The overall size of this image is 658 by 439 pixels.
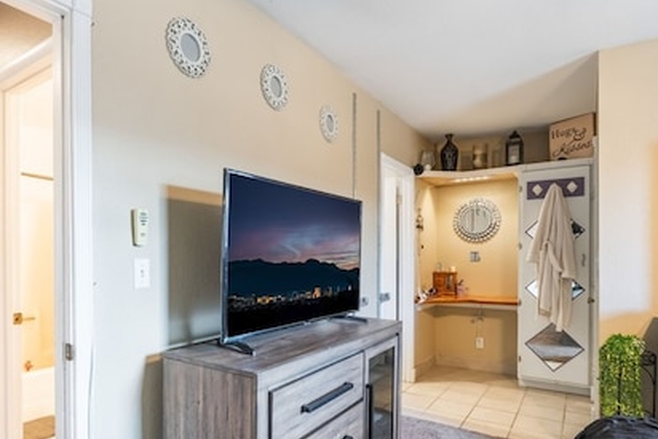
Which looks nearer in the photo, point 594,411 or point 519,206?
point 594,411

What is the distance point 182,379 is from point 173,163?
88 cm

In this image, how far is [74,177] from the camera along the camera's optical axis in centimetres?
137

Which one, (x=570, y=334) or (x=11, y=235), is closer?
(x=11, y=235)

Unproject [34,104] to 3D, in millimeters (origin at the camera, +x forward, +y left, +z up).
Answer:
(2781, 2016, 777)

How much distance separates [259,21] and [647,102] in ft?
7.68

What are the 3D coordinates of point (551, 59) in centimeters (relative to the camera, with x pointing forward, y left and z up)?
(309, -142, 101)

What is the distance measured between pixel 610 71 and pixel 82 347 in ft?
10.9

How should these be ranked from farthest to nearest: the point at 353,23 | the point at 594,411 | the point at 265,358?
the point at 594,411 → the point at 353,23 → the point at 265,358

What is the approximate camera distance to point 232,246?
1616 millimetres

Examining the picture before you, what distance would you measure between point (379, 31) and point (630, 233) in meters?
1.95

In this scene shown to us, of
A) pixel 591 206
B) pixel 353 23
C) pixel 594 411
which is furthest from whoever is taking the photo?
pixel 591 206

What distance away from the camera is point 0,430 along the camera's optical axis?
1782 mm

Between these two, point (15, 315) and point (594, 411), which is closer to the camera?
point (15, 315)

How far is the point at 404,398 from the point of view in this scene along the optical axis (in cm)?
377

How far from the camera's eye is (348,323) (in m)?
2.40

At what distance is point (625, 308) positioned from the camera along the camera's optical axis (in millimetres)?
2801

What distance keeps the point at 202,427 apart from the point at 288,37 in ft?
7.03

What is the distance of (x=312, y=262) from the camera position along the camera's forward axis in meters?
2.14

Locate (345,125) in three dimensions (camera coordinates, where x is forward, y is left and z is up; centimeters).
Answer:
(321, -10, 66)

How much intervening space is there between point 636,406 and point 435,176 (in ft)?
8.57

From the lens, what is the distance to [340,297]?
2.44m

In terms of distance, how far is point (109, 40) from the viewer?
155 cm
